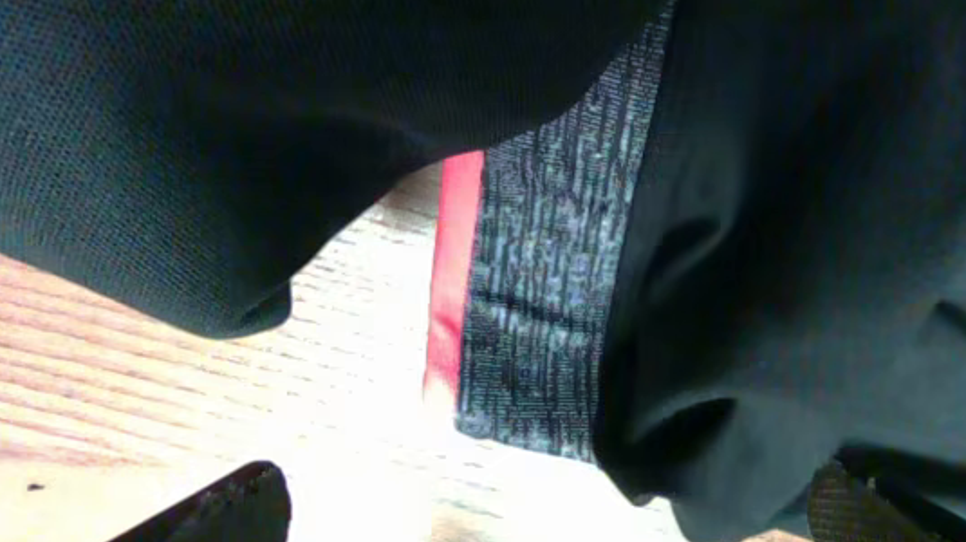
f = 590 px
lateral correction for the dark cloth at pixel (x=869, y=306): right
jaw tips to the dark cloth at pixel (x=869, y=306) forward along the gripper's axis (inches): 2
